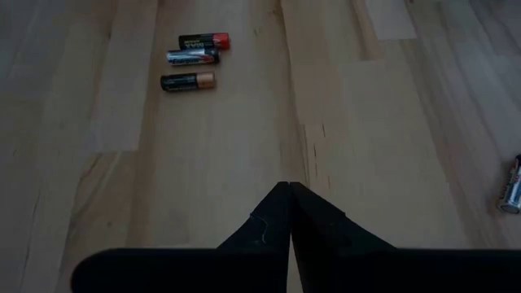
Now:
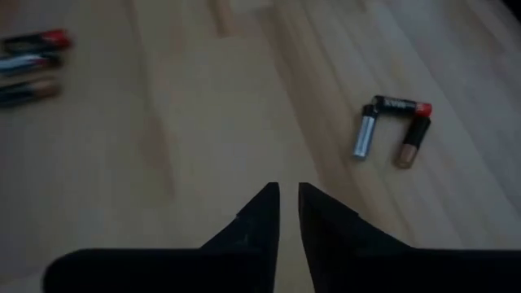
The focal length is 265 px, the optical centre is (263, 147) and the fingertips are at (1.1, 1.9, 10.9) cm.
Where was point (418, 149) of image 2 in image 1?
out of view
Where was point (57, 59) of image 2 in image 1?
[217, 57]
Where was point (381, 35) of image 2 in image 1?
out of view
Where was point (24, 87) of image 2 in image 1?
[189, 78]
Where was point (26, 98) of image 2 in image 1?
[190, 88]
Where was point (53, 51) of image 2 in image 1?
[215, 50]
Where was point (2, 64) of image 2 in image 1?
[174, 56]
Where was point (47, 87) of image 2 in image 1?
[209, 80]
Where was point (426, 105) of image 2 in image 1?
out of view
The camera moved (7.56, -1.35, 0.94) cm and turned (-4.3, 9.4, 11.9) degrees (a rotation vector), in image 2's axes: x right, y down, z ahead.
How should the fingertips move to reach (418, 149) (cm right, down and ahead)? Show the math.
Same point in image 1: out of view, so can't triangulate
Depth by eye: about 21.4 cm
Right of the camera: about 12.7 cm
Down from the camera: about 0.1 cm
Offset = (right, down, depth) - fingertips = (12.7, 0.1, 21.4) - (1.1, 1.9, 10.9) = (11.6, -1.8, 10.5) cm
Would closing now pinch that exact spot? no
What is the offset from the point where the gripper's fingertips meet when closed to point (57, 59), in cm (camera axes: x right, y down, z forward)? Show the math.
Same point in image 1: (217, 57)
Lens distortion: small
Corrected for the turn = (217, 57) rotated by (4.3, -9.4, -11.9) degrees = (147, 46)
Parallax in x = 147 - 57 = 90 px
Pixels from centre = 147 - 263 = -116 px
Depth = (focal length * move right - pixels from centre * move ahead) / parallax = (265 * 7.56 - (-116) * 0.94) / 90 = (2003.4 - (-109.04)) / 90 = 2112.44 / 90 = 23.5 cm
Right of the camera: about -18.6 cm
Down from the camera: about -8.0 cm
Offset = (right, down, depth) - fingertips = (-18.6, -8.0, 23.5) - (1.1, 1.9, 10.9) = (-19.7, -9.9, 12.6) cm
Would closing now pinch that exact spot? no
